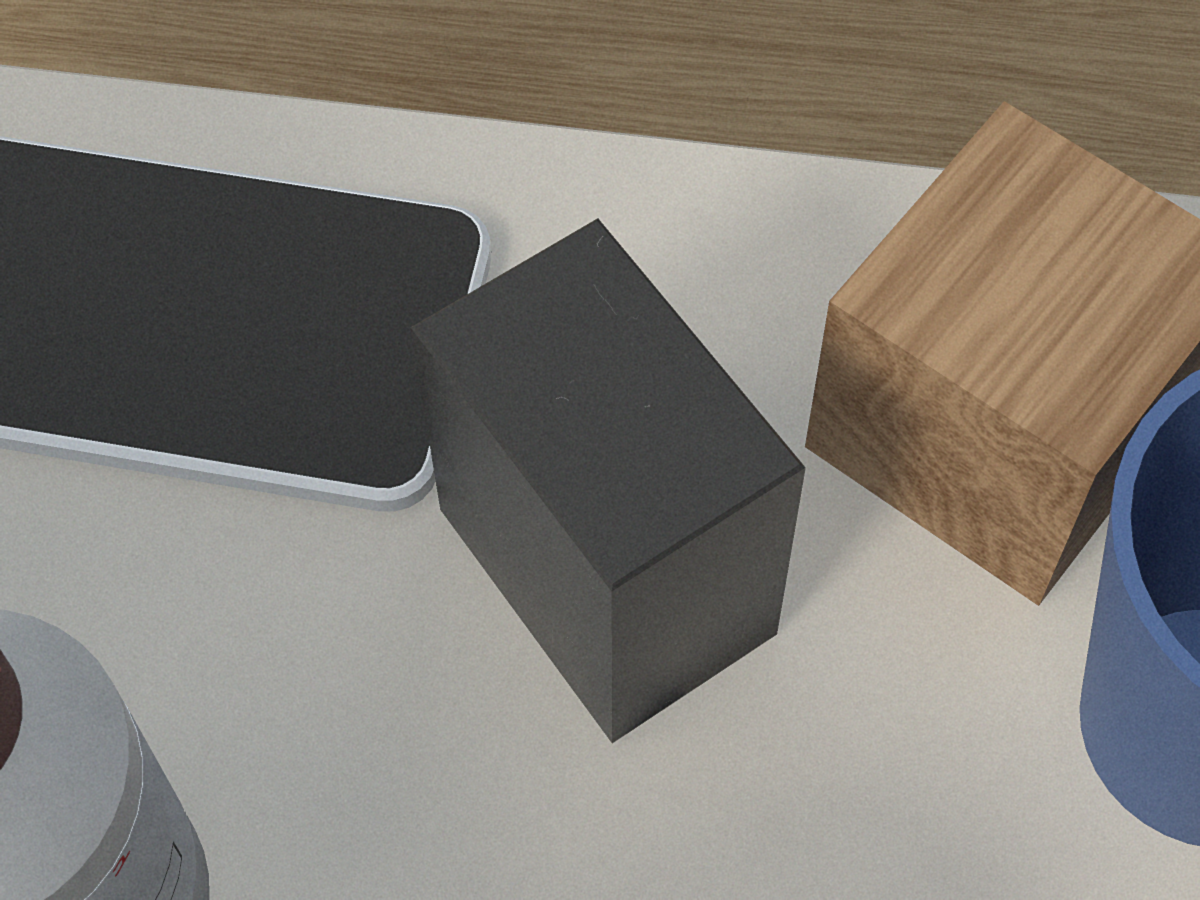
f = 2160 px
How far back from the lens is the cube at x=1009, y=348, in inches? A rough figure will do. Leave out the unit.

15

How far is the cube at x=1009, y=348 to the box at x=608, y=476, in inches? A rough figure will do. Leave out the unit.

3

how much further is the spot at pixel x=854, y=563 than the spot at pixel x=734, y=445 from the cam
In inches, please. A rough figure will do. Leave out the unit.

3

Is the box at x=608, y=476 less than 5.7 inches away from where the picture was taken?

no

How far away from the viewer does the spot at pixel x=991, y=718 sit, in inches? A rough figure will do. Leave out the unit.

16

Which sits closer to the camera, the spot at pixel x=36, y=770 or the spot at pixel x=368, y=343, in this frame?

spot at pixel x=36, y=770

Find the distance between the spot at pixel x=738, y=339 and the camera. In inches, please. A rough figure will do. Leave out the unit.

18

